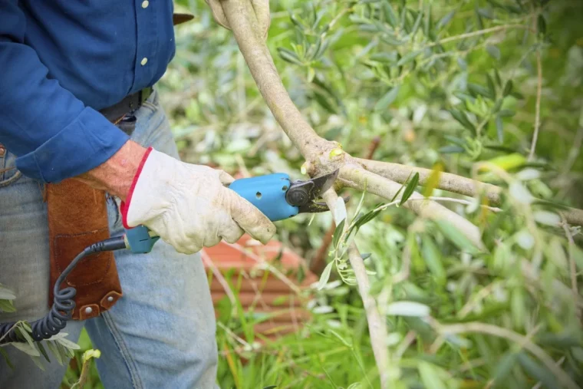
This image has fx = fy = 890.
the white work glove at [189, 205] camera depth = 110.0 cm
the glove cuff at [133, 186] camera depth = 109.1 cm
the blue electric pruning shear at [262, 198] camera depth = 113.6 cm
the thick cut branch at [413, 201] camera depth = 102.6 cm
